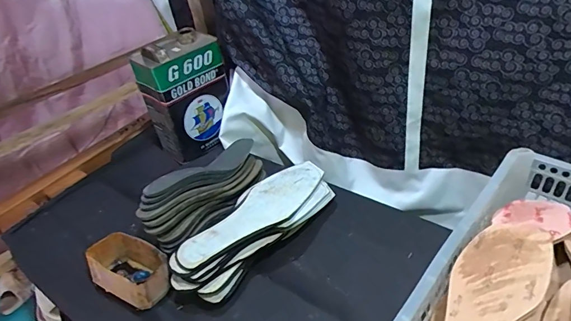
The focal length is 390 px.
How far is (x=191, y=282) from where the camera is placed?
583mm

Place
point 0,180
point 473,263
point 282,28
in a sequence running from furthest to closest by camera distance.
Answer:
1. point 0,180
2. point 282,28
3. point 473,263

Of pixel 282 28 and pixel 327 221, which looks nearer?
pixel 327 221

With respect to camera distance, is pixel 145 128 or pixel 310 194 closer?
pixel 310 194

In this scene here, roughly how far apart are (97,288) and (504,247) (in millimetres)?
597

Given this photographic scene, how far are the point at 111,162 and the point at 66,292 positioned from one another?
38.4cm

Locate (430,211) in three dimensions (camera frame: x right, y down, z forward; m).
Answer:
(0.327, 0.115, 0.885)

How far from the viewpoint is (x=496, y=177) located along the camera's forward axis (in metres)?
0.554

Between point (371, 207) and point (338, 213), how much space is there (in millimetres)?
61

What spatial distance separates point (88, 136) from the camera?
1371 mm

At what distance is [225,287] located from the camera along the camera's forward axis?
0.600 metres

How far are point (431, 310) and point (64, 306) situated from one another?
58.7 centimetres

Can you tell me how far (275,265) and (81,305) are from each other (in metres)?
0.327

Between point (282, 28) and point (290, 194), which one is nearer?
point (290, 194)

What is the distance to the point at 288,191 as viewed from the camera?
68.8 cm

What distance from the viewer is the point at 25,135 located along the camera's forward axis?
749 mm

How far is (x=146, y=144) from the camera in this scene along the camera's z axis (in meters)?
0.986

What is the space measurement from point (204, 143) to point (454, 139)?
0.543 m

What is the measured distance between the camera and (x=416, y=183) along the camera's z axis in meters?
0.882

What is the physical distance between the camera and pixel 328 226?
2.299 ft

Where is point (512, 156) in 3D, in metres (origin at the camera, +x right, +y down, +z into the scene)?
(0.331, -0.006, 0.573)

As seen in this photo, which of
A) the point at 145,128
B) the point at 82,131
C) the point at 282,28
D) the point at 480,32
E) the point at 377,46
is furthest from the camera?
the point at 82,131

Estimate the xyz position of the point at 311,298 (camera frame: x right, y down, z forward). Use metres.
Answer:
(0.042, 0.221, 0.631)
